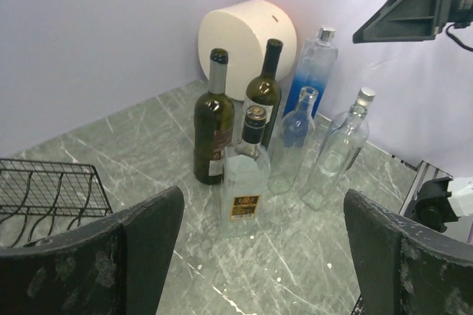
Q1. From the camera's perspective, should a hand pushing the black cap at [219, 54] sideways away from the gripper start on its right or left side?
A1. Right

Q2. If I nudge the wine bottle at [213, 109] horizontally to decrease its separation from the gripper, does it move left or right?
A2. Right

